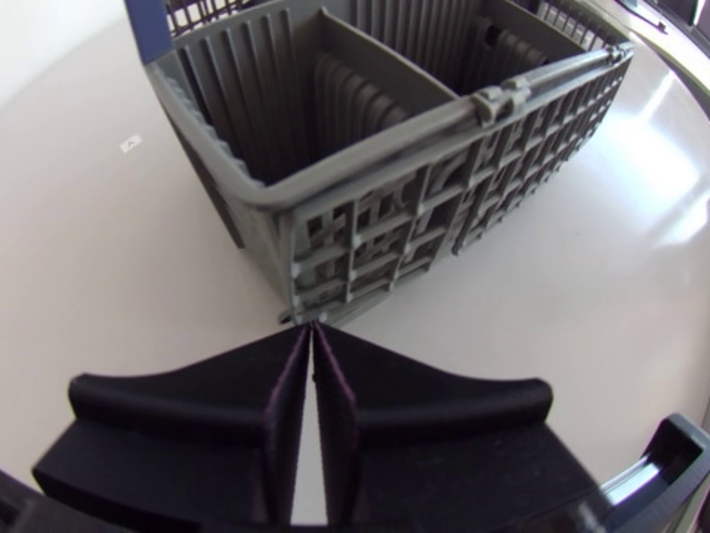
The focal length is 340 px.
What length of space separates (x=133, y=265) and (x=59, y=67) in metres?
0.443

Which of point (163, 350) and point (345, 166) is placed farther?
point (163, 350)

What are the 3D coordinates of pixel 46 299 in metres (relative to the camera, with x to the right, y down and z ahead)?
(-0.201, 0.028, 0.152)

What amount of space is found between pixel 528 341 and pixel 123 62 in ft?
1.530

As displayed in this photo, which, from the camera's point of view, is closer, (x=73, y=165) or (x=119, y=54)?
(x=73, y=165)

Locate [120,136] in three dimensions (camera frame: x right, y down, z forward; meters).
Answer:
(-0.191, -0.106, 0.212)

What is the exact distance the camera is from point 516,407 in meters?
0.041

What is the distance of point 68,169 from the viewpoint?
19.8cm

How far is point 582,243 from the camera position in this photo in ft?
0.616

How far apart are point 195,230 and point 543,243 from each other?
0.211 metres

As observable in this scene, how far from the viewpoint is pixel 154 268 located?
0.167m

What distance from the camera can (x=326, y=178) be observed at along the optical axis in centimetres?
6.4

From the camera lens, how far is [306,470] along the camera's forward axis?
131 mm

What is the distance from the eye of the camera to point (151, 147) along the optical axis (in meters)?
0.207

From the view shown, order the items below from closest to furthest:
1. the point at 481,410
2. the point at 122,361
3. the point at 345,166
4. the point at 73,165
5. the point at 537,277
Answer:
the point at 481,410, the point at 345,166, the point at 122,361, the point at 537,277, the point at 73,165

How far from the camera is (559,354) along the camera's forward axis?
15.8 cm

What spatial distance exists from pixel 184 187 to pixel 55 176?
5.79 inches
